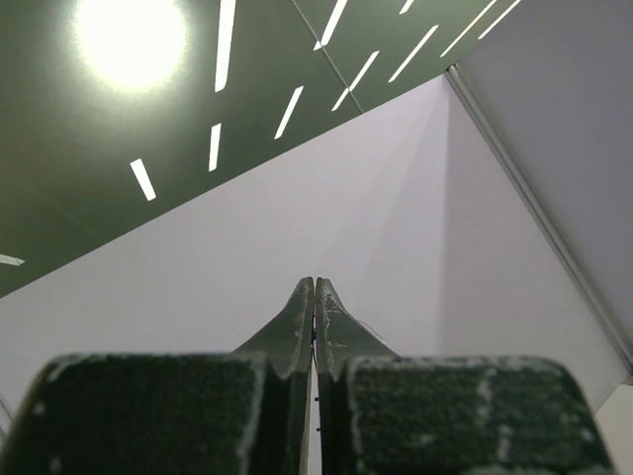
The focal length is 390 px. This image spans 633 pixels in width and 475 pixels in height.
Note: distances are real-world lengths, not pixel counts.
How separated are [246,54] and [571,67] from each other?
1.61m

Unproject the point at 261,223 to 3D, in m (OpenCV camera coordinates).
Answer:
(-0.116, -0.026, 0.785)

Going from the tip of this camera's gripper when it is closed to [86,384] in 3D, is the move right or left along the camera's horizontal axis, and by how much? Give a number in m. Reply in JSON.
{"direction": "left", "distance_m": 0.018}

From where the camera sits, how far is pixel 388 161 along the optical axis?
908 millimetres

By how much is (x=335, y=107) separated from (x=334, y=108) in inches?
0.51

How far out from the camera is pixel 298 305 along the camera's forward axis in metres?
0.11

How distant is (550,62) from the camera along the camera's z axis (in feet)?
2.71

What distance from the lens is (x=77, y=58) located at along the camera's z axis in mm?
1572

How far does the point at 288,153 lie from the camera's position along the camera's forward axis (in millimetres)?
833

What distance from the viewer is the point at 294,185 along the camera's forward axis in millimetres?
823

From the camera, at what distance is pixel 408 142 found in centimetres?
93.8

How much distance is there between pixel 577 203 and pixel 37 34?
191.6 centimetres

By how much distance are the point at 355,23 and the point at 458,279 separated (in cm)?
188.9

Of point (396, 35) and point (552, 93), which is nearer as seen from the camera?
point (552, 93)

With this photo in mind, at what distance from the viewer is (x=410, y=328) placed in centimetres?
85.0

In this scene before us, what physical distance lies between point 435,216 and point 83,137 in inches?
67.26

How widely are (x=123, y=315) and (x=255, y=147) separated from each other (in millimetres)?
2010

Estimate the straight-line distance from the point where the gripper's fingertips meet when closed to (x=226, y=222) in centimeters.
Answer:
64.1

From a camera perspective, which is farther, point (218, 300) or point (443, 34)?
point (443, 34)

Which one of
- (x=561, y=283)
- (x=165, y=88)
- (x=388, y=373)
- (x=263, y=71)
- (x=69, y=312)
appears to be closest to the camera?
(x=388, y=373)

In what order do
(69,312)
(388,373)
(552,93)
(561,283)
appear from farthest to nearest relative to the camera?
(561,283)
(552,93)
(69,312)
(388,373)

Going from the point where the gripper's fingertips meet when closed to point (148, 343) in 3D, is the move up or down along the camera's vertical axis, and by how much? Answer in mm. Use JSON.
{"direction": "down", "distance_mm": 175}

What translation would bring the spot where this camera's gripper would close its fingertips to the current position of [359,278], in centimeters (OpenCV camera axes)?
(9.0, 7.4, 68.2)

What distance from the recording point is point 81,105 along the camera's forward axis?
170.1 centimetres

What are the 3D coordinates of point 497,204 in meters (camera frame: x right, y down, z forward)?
(0.462, -0.082, 0.992)

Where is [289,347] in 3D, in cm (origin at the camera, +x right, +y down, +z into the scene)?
(-0.6, 2.4, 8.2)

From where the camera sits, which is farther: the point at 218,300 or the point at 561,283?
the point at 561,283
